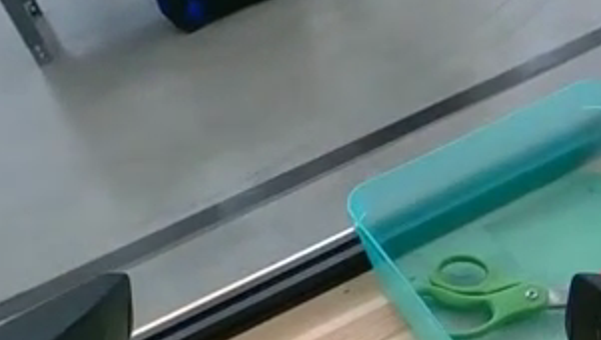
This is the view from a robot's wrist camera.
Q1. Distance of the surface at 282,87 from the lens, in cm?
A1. 226.8 cm

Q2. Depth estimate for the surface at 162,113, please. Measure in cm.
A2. 232.1 cm

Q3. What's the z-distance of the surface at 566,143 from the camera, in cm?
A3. 41.5 cm

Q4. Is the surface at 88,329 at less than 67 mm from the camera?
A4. nope

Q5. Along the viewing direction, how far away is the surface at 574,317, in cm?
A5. 10.6 cm

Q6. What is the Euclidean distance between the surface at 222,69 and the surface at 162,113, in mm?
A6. 301 mm

